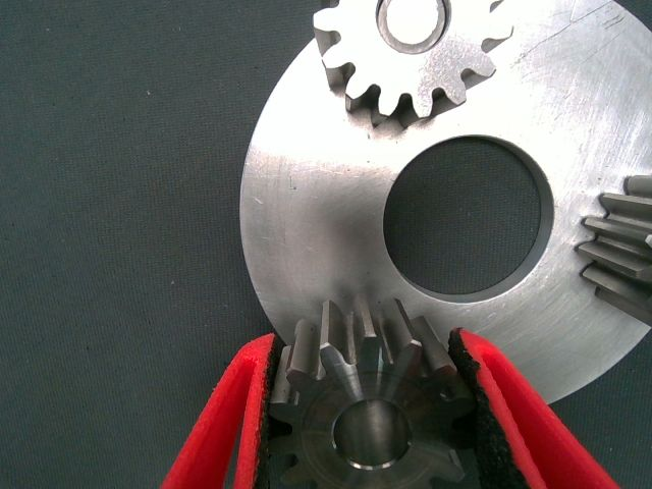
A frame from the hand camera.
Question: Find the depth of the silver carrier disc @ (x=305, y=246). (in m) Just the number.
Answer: 0.120

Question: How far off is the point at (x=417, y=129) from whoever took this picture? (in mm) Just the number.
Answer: 111

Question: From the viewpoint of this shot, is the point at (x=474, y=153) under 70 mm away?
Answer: No.

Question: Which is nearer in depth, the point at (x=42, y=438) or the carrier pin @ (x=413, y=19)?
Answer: carrier pin @ (x=413, y=19)

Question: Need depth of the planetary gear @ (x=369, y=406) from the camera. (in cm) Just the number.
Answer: 7.9

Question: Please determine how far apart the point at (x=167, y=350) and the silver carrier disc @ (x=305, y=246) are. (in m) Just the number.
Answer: 0.062

